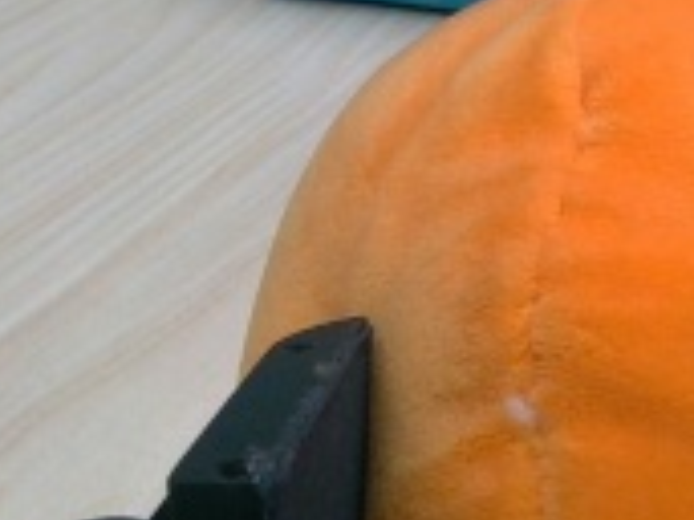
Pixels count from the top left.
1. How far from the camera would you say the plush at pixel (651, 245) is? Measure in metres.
About 0.077 metres
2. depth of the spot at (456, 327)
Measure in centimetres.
About 8.2 centimetres
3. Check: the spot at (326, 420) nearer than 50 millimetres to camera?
No
